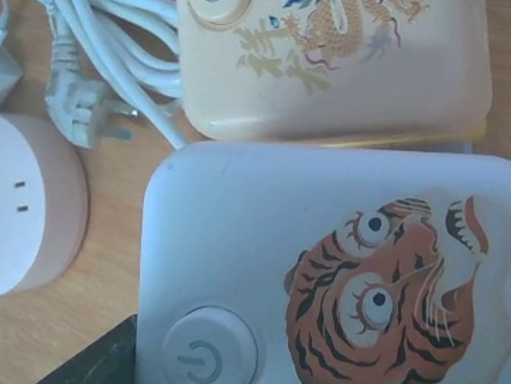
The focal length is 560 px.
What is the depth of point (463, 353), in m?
0.072
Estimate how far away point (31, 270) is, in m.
0.284
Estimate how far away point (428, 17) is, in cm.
9.2
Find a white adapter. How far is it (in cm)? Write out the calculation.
Position in the image: (2, 181)
Opposite edges: (2, 115), (2, 294)
Apparent span = 294 - 115 = 179 px
Actual span: about 9.4 cm
Distance = focal length * actual span / apparent span = 560 * 9.4 / 179 = 29.4 cm
